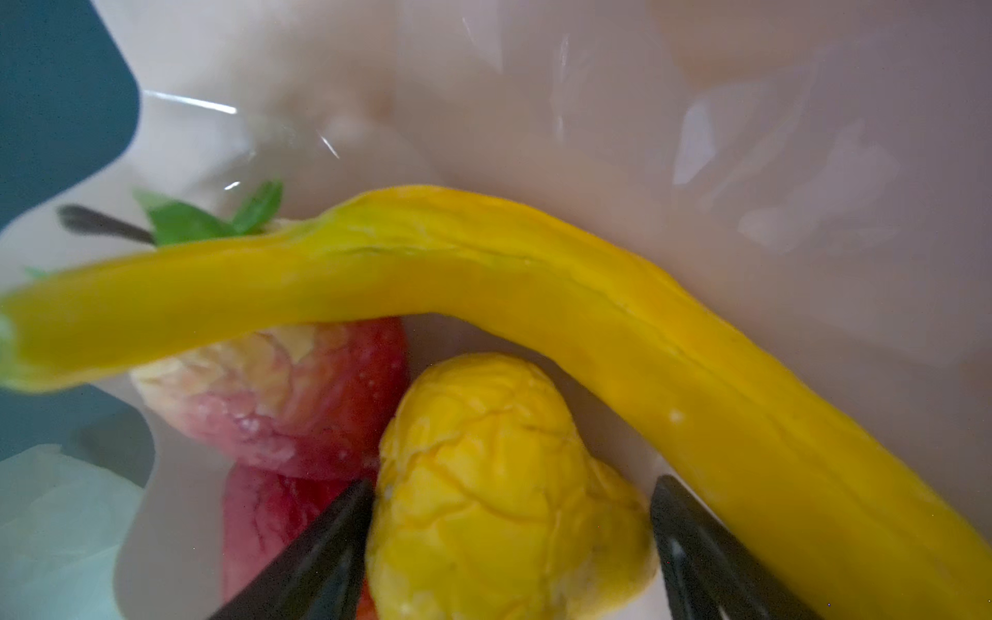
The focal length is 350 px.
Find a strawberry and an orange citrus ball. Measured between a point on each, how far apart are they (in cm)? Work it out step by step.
Strawberry: at (321, 386), depth ≈ 7.4 cm
Orange citrus ball: at (471, 430), depth ≈ 7.1 cm
Gap across the image ≈ 3.3 cm
Depth gap = 7.4 - 7.1 = 0.3 cm
Total distance = √(gap across the image² + depth gap²) = √(3.3² + 0.3²) = 3.3 cm
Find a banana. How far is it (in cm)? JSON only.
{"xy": [536, 280], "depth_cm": 6.9}
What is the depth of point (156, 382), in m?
0.064
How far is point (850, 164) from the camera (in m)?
0.061
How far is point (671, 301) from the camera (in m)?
0.069
